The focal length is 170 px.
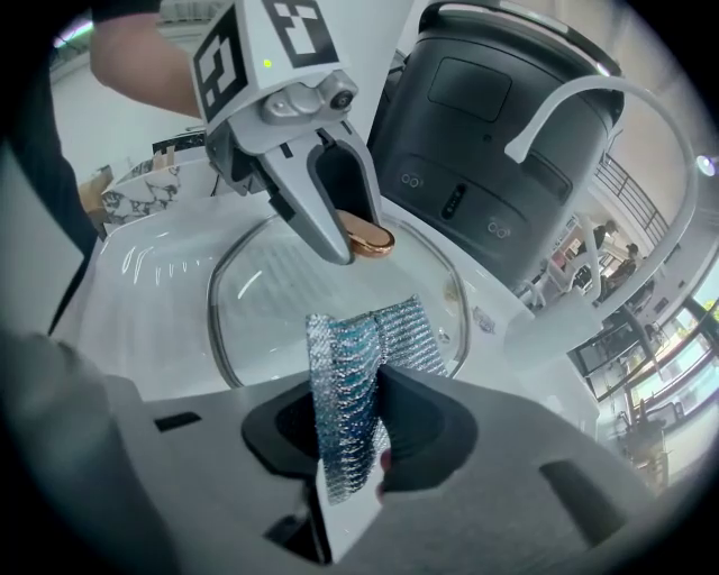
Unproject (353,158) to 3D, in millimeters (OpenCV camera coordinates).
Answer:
(-9, -106, 127)

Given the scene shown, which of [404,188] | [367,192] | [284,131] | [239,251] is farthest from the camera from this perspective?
[404,188]

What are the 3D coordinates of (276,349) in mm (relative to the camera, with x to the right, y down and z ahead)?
(-86, 68, 150)

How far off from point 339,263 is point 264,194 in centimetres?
21.0

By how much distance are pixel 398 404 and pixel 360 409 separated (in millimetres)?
20

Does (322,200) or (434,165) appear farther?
(434,165)

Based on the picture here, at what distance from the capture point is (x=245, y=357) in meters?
0.130

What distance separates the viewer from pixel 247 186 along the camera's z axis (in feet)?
0.426

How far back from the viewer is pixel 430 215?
384 millimetres

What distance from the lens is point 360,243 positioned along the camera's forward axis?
13.1 cm

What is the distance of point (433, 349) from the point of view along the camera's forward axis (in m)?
0.119

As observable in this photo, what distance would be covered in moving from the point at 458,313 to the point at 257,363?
0.749 feet

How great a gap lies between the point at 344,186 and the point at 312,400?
0.167 m

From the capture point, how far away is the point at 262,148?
0.071m

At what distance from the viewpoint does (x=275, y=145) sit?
76mm

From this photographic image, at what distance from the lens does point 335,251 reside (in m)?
0.123

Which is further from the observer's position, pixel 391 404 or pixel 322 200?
pixel 322 200

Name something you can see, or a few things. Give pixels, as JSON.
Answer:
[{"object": "large dark grey appliance", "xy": [494, 125]}, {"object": "silvery blue scrubbing cloth", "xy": [360, 359]}]
